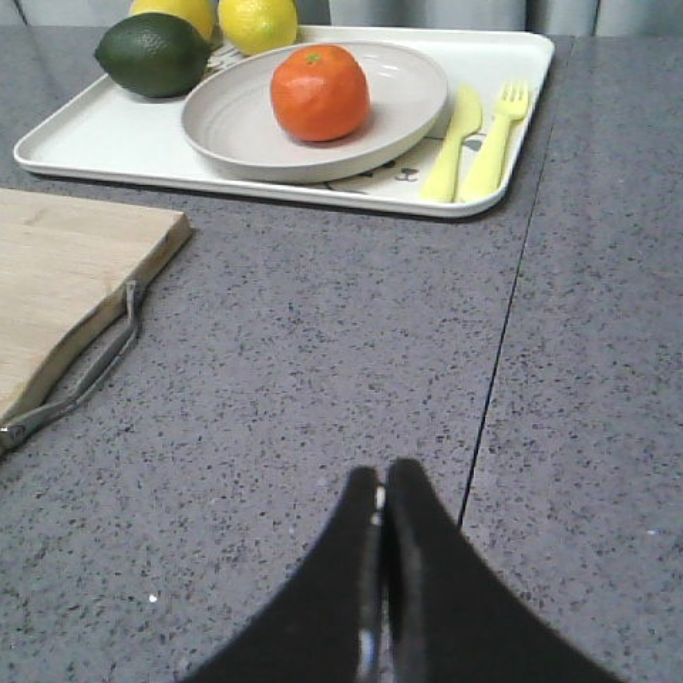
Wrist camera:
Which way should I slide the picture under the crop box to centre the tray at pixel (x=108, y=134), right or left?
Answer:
right
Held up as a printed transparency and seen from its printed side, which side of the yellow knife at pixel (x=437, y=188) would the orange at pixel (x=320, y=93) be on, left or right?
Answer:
left
